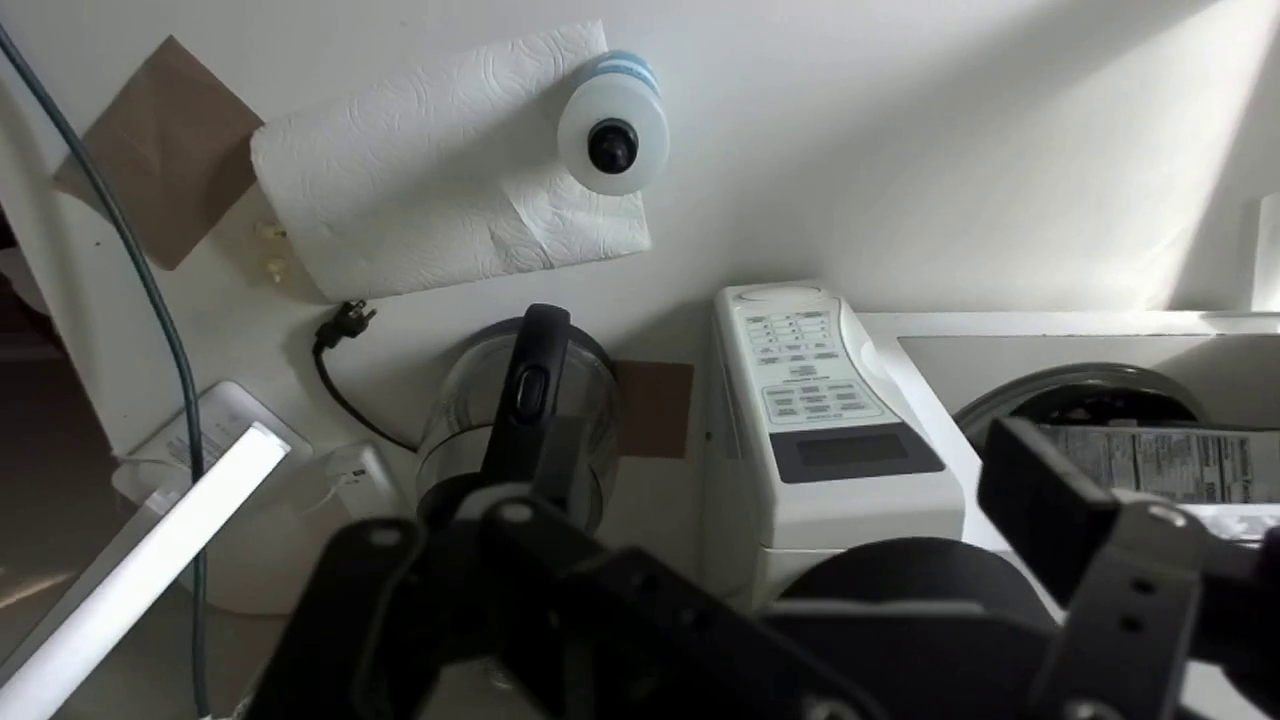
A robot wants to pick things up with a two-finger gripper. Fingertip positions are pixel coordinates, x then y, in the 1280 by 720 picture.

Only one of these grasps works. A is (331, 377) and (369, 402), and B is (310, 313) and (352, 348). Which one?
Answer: B

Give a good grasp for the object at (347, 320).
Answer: [[310, 319], [350, 347]]

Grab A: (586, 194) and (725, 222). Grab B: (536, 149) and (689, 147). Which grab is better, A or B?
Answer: B

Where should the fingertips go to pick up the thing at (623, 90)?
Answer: [[540, 119], [685, 154]]

